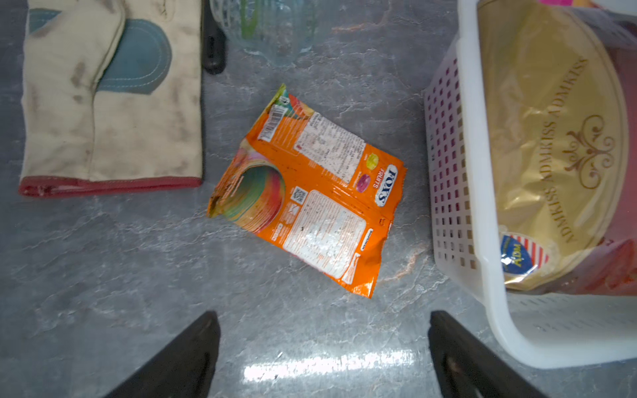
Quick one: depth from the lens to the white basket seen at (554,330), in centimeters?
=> 15.1 cm
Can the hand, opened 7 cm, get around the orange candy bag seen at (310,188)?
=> no
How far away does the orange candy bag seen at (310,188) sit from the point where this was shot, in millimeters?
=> 200 mm
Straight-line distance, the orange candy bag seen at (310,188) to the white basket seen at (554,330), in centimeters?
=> 19.7 cm
